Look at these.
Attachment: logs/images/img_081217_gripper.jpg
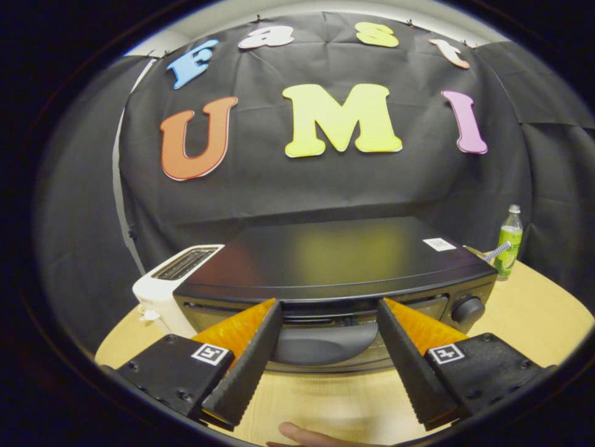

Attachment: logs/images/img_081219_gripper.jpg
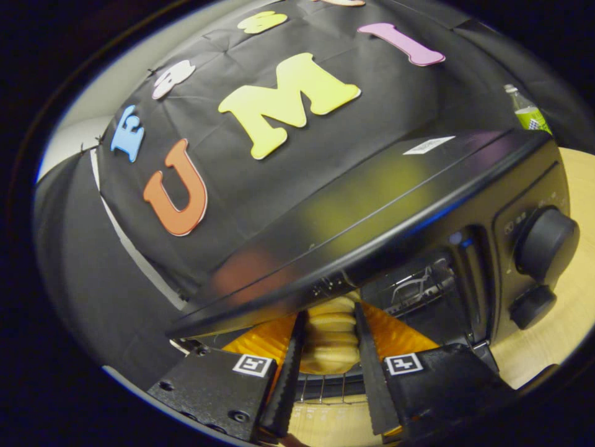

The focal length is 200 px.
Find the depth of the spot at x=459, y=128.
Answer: ~32.9 centimeters
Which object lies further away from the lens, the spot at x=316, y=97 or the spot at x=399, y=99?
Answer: the spot at x=316, y=97
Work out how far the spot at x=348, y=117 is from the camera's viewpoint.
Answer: ~40.0 centimeters
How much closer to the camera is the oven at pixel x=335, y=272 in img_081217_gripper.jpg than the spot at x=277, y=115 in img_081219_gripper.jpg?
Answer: 28.4 centimeters
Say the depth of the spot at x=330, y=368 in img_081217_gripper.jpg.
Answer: ~17.9 centimeters
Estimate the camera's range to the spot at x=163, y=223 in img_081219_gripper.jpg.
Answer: ~60.8 centimeters
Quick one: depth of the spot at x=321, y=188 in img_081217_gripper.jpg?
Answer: ~52.0 centimeters
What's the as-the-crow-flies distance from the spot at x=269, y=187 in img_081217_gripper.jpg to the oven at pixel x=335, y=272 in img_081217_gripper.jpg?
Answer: ~41.1 centimeters
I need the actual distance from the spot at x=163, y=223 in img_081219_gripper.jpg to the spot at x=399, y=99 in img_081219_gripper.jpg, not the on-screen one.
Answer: ~81.9 centimeters
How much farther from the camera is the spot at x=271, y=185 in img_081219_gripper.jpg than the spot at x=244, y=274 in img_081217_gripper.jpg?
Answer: 29.8 centimeters
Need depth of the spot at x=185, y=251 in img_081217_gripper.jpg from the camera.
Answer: ~36.5 centimeters
